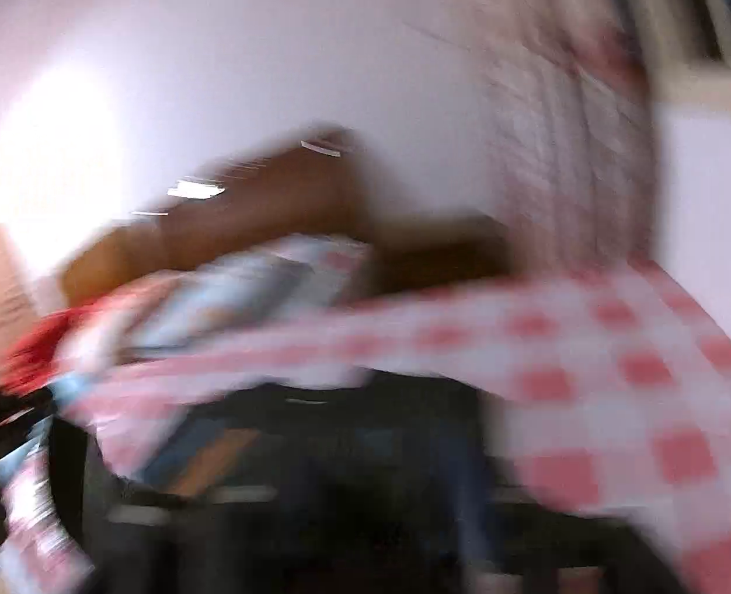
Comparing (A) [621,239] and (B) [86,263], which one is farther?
(B) [86,263]

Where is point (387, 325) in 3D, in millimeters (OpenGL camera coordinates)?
(29, -38, -483)

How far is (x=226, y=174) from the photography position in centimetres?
185.5

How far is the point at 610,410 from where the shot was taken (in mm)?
239

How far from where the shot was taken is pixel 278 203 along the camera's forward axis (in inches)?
71.98

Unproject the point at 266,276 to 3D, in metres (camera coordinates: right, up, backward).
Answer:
(-0.357, 0.076, -1.267)

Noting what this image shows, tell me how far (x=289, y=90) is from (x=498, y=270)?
4.585ft

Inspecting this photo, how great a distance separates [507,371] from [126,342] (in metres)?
1.38

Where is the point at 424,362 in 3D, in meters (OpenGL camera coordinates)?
(0.065, -0.071, -0.384)

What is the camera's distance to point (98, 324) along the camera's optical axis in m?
1.20

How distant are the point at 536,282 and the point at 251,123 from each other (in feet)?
5.99

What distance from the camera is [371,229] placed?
188.5cm

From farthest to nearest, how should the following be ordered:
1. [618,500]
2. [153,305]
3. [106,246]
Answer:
1. [106,246]
2. [153,305]
3. [618,500]

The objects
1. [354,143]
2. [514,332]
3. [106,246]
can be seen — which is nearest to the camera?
[514,332]

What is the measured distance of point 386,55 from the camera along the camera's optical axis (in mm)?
1458

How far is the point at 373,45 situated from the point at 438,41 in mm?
314

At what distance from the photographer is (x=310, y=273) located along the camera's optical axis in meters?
1.46

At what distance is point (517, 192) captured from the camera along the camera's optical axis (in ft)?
3.97

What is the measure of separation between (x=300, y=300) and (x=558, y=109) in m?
0.99

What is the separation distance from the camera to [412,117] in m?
1.58

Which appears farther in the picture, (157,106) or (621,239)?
(157,106)

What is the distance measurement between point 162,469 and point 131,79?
2.60 m

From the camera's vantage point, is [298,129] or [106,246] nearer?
[298,129]
